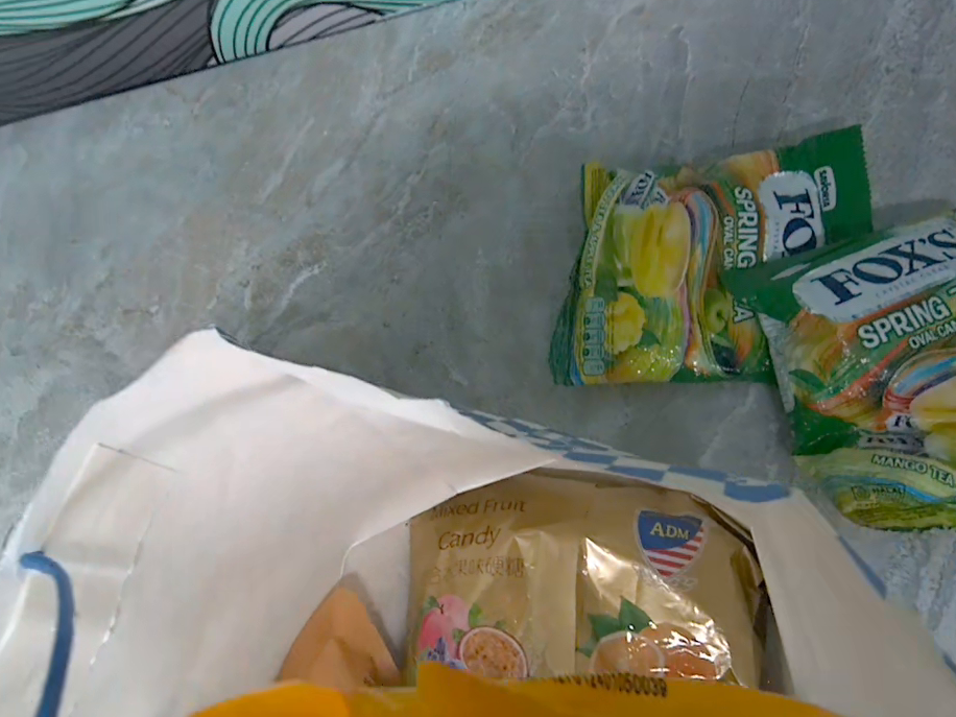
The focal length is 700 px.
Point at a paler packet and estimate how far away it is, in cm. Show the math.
Position in the image: (652, 321)
Edge pixels: (706, 166), (713, 379)
Span in pixels = sqrt((713 - 706)**2 + (379 - 166)**2) = 213 px
Physical span ~ 11.5 cm
Depth = focal length * physical span / span in pixels = 700 * 11.5 / 213 = 37.8 cm
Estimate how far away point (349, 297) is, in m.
0.51
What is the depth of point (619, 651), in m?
0.32
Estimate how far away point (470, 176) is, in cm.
50.4
